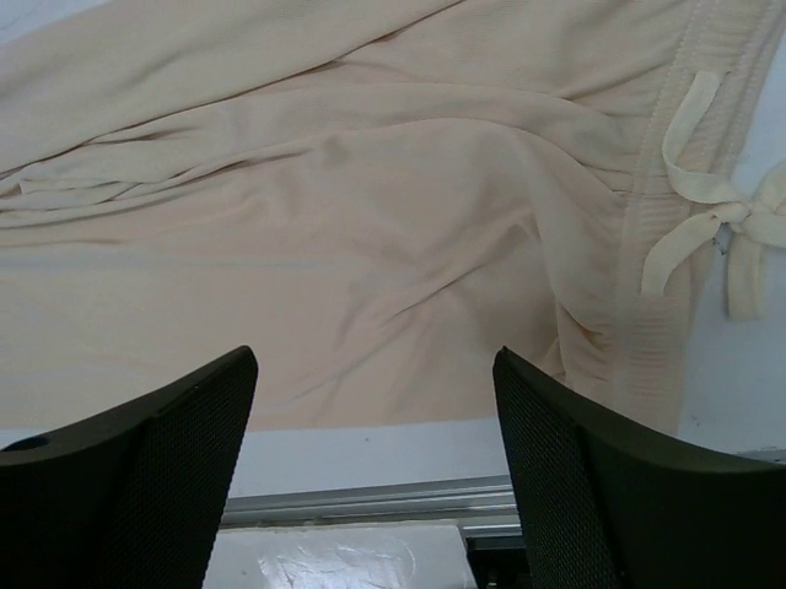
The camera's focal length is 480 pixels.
Prompt: What's the along-axis gap between the gripper tips and the tied drawstring? Roughly is fine.
Response: about 97 millimeters

Prompt: left shift needed to align gripper with the tied drawstring?
Response: no

